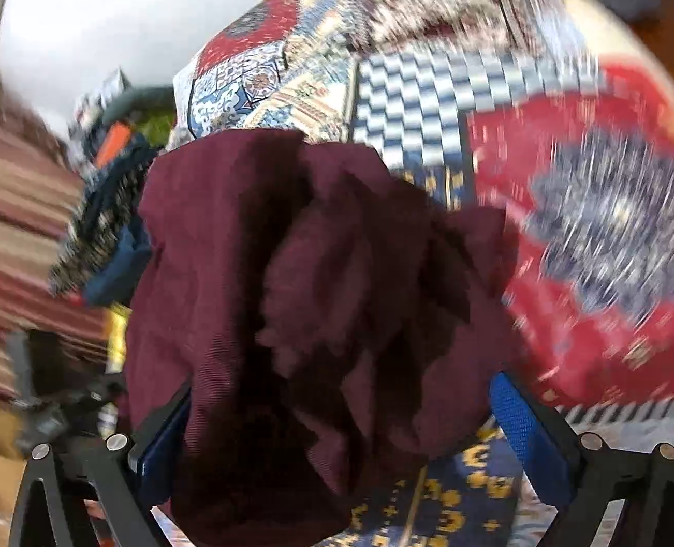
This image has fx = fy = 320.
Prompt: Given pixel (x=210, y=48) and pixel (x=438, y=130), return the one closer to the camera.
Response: pixel (x=438, y=130)

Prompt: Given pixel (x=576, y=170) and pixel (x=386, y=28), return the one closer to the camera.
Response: pixel (x=576, y=170)

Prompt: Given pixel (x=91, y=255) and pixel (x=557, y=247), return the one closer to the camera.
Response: pixel (x=557, y=247)

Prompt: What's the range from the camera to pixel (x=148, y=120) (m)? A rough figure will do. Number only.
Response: 1.35

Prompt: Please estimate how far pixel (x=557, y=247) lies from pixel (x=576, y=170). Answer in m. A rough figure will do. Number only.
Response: 0.05

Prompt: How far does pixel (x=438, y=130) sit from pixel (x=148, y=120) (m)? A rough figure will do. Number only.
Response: 1.74

